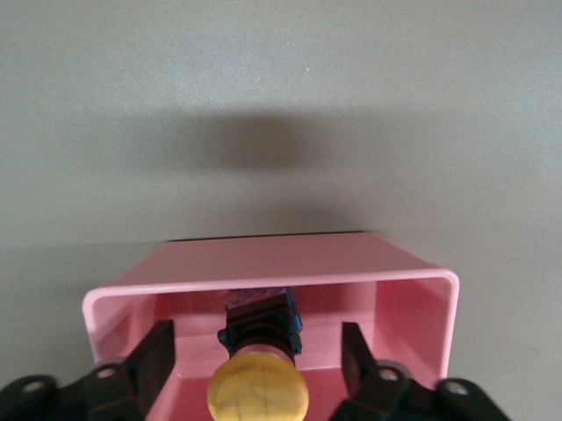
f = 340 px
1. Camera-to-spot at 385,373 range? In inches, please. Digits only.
4.3
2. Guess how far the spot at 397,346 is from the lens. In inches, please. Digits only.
7.4
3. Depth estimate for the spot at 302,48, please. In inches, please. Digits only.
6.9
